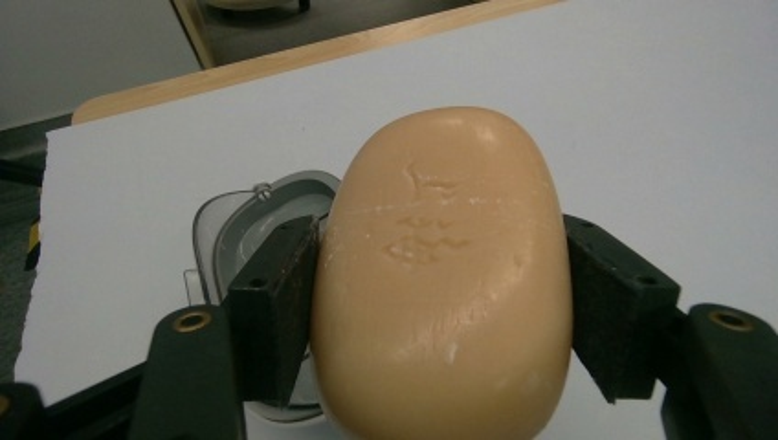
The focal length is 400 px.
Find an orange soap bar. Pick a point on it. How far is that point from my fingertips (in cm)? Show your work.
Where the fingertips would meet: at (423, 246), depth ≈ 11.4 cm
Orange soap bar: at (441, 329), depth ≈ 7.1 cm
Ahead = object depth - fingertip depth = 7.1 - 11.4 = -4.3 cm
Right of the fingertips ≈ 0.0 cm
Down from the fingertips ≈ 1.2 cm
Total distance = √(ahead² + right² + down²) = √((-4.3)² + 0.0² + 1.2²) = 4.5 cm
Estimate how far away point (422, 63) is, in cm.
37.6
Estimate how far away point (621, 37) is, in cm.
38.9
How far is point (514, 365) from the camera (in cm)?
6.9
